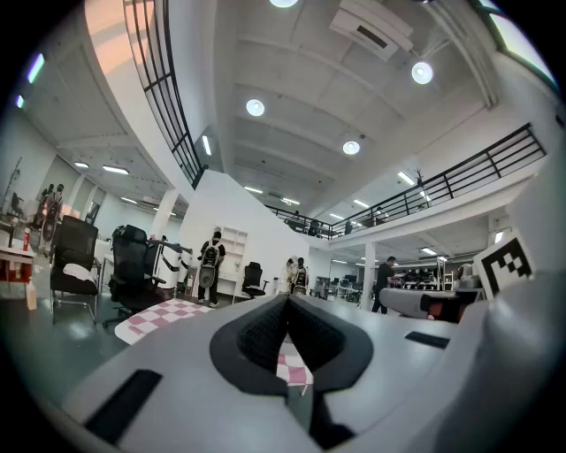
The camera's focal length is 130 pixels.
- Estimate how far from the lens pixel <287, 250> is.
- 159.6 in.
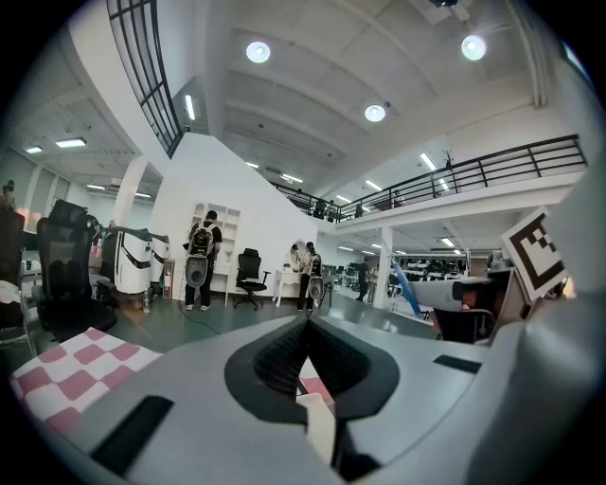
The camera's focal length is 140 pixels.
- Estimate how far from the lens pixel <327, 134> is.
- 189.9 in.
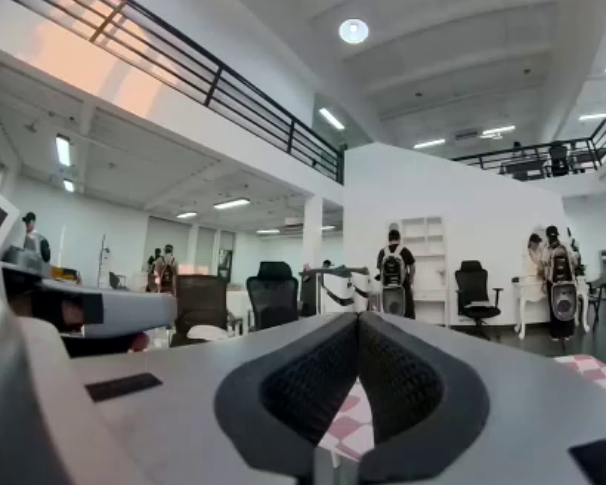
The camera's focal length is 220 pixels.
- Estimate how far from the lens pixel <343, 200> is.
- 182.4 in.
